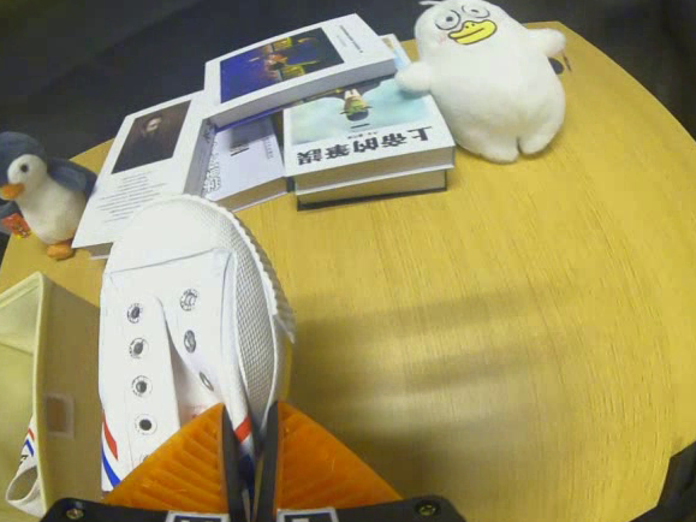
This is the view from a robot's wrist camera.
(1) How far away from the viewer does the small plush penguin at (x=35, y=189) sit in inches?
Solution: 15.9
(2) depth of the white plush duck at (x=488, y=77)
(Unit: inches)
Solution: 12.7
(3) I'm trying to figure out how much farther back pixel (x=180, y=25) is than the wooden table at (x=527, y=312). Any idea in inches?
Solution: 8.0
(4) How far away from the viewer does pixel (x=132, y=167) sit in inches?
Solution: 18.0
